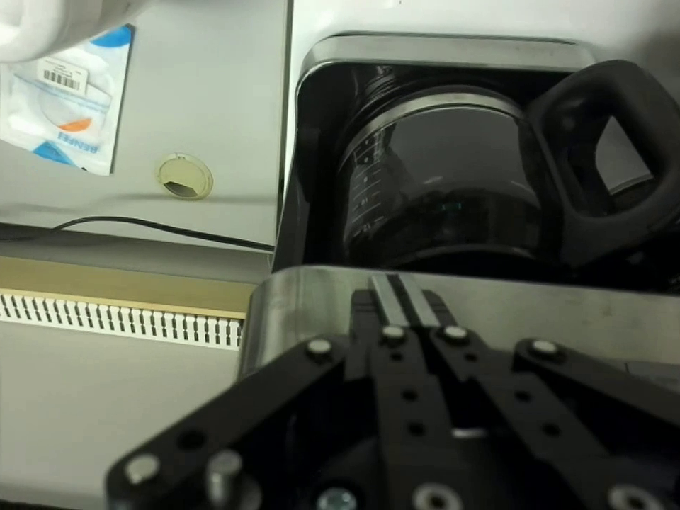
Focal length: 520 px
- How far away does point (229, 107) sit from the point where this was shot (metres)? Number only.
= 0.59
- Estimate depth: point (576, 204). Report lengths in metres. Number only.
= 0.26
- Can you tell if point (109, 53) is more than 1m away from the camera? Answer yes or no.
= No.
